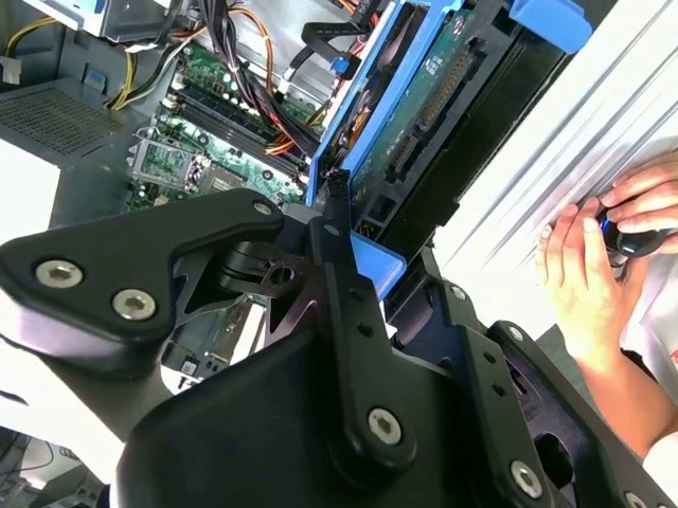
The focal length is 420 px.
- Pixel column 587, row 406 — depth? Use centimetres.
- About 9.7 centimetres.
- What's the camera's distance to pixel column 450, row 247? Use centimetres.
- Roughly 50.0 centimetres from the viewpoint.
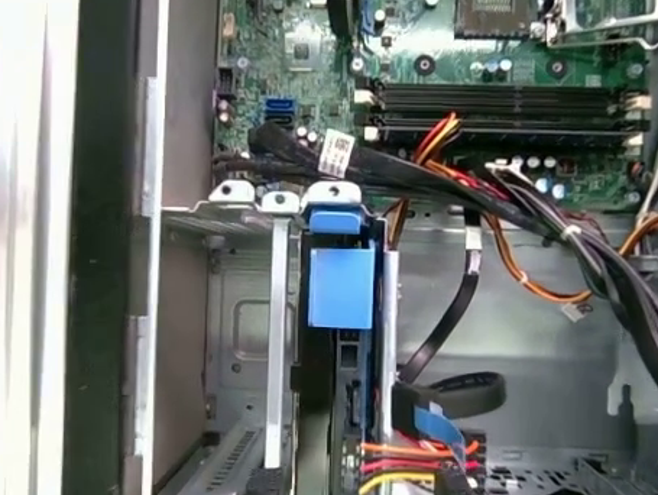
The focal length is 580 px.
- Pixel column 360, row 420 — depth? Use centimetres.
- About 19.1 centimetres.
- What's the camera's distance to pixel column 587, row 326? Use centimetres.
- Roughly 33.9 centimetres from the viewpoint.
